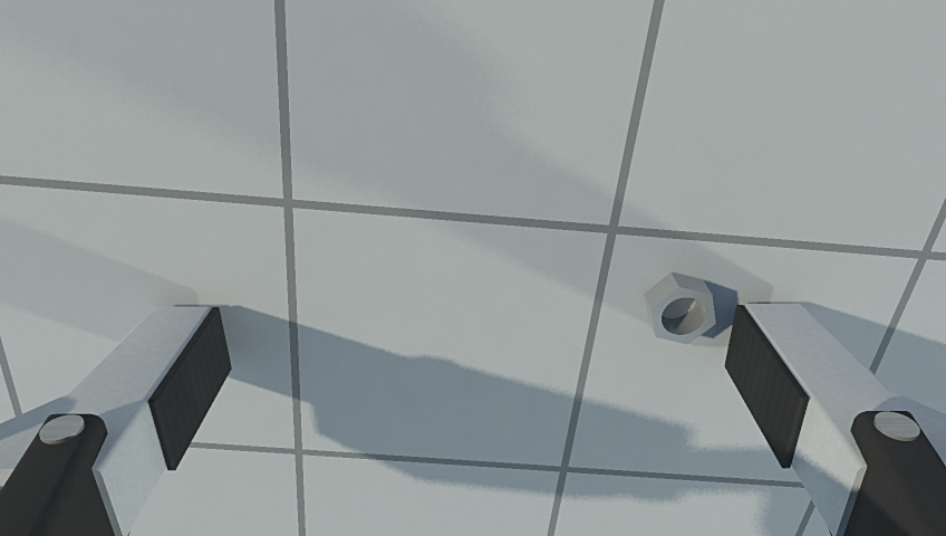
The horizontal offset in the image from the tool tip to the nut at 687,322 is 0.035 m right.
